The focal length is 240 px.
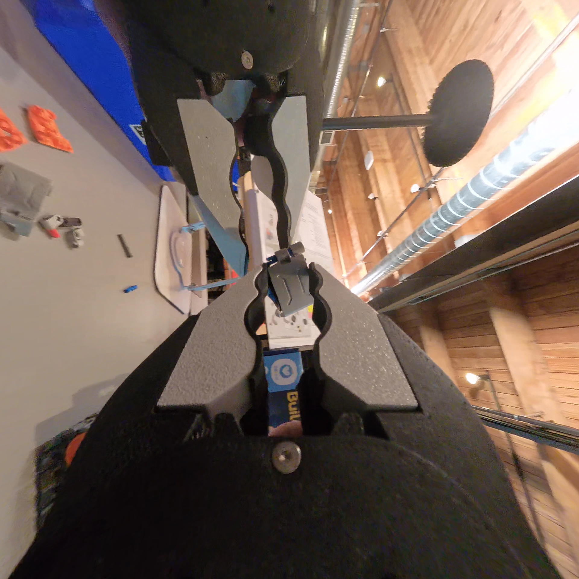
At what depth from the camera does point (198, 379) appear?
6.9cm

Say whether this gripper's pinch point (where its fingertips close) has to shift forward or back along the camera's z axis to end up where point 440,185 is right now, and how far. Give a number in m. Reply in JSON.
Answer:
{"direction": "forward", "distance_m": 2.643}

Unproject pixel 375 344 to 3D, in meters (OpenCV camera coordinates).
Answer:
(0.029, 0.018, 0.081)

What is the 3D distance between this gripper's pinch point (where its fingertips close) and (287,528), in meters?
0.125

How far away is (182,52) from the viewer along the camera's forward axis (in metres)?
0.099

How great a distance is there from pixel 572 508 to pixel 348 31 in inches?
247.81

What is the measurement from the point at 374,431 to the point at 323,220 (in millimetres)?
702

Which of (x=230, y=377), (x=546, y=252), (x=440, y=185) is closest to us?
(x=230, y=377)

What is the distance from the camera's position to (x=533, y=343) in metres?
2.316

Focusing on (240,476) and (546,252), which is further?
(546,252)

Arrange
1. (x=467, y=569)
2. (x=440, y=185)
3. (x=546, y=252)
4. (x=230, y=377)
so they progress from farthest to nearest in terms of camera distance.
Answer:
(x=440, y=185) → (x=546, y=252) → (x=230, y=377) → (x=467, y=569)

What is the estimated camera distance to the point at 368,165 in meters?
4.380

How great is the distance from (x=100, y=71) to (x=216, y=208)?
10.42 inches

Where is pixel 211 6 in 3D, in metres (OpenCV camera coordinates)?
(-0.032, -0.114, 0.098)

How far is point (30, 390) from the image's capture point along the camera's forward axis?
0.574 ft

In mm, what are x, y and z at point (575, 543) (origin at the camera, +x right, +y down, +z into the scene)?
(2290, 2032, 1943)

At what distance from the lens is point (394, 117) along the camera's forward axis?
43.26 inches

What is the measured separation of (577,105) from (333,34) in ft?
16.112

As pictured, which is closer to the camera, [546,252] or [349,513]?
[349,513]

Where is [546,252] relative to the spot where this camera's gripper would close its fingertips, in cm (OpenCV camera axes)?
(224.4, -31.0, 196.8)

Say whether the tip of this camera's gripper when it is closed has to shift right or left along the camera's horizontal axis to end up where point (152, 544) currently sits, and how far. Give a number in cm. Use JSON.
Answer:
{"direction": "left", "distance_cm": 2.2}

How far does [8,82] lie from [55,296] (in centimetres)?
16.4

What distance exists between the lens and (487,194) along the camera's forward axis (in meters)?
1.836

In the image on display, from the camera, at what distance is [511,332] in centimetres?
234.8

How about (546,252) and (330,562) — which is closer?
(330,562)

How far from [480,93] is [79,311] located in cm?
147.8

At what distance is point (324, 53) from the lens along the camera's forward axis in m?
4.694
